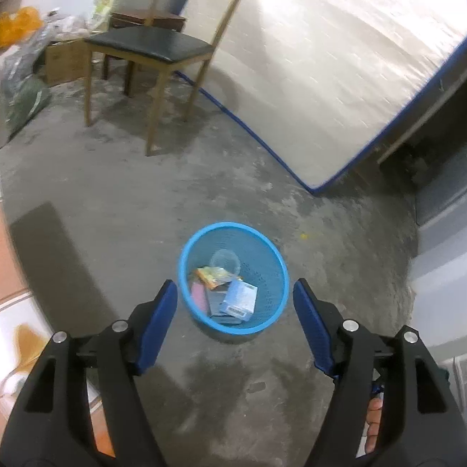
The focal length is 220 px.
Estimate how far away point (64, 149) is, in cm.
64.4
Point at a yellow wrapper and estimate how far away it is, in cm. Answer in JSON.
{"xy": [212, 276], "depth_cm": 59.6}
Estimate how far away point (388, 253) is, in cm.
119.1
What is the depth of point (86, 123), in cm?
72.8
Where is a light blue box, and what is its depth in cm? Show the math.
Pixel: (239, 299)
Edge pixels: (226, 294), (254, 306)
Apparent size = √((254 − 226)² + (306 − 294)²) = 30 px
Actual size ≈ 7.4 cm
Distance from the camera = focal length × actual size ÷ apparent size = 220 × 7.4 ÷ 30 = 54.3 cm
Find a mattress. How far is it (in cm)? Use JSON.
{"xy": [324, 82], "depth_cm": 75.6}
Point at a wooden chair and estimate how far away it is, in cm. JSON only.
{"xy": [149, 53], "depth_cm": 44.7}
